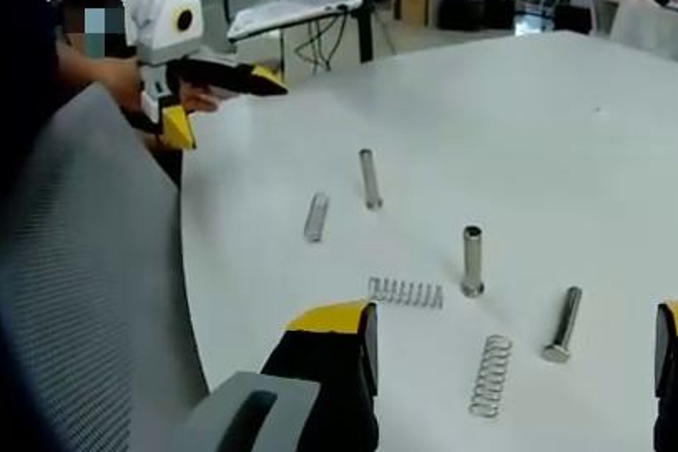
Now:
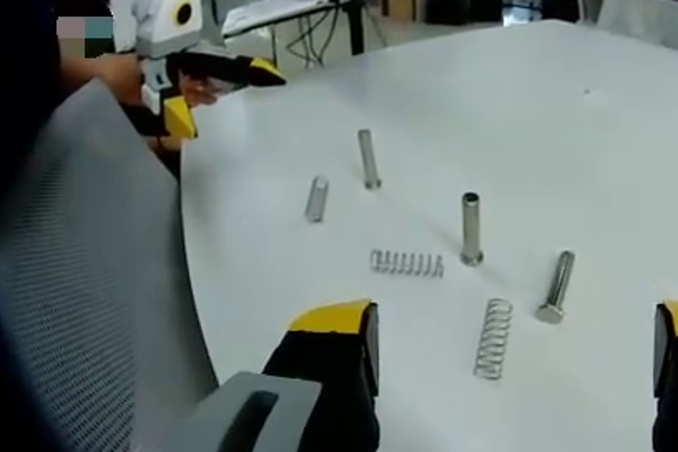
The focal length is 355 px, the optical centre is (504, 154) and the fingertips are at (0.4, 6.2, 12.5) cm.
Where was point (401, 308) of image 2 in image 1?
[398, 334]
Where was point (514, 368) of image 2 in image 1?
[512, 405]
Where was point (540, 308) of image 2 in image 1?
[546, 348]
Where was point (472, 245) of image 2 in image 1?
[473, 276]
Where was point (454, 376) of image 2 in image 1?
[450, 409]
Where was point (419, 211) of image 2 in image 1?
[420, 235]
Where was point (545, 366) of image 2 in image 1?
[548, 402]
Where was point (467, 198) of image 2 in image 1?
[469, 232]
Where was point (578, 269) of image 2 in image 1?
[585, 304]
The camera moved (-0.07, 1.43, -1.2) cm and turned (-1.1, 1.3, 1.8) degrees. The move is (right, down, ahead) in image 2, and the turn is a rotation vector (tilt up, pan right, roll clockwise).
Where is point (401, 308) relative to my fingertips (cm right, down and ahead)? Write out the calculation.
Same point in image 1: (398, 334)
Lens distortion: too large to triangulate
Depth ≈ 21.0 cm
Right of the camera ≈ -6.8 cm
Down from the camera ≈ 10.1 cm
From the fingertips = (right, down, depth) − fingertips = (-6.8, 10.1, 21.0) − (0.4, 6.2, 12.5) = (-7.2, 3.9, 8.5) cm
Between the fingers? no
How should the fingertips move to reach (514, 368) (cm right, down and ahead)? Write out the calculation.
Same point in image 1: (512, 405)
Lens distortion: too large to triangulate
Depth ≈ 17.7 cm
Right of the camera ≈ 0.5 cm
Down from the camera ≈ 12.3 cm
From the fingertips = (right, down, depth) − fingertips = (0.5, 12.3, 17.7) − (0.4, 6.2, 12.5) = (0.1, 6.1, 5.2) cm
Between the fingers? no
